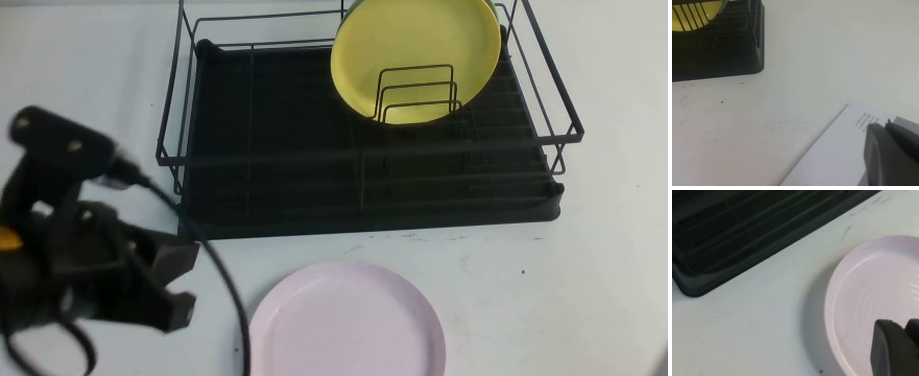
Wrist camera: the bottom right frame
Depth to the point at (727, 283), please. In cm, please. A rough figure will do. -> I'd say 32 cm.
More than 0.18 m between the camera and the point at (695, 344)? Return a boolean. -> true
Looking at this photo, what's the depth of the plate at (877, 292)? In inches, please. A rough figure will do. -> Estimated at 13 in.
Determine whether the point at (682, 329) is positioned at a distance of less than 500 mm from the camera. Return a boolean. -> true
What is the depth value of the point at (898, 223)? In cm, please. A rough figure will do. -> Depth: 37 cm.
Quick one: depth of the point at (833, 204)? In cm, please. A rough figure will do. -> Estimated at 35 cm.
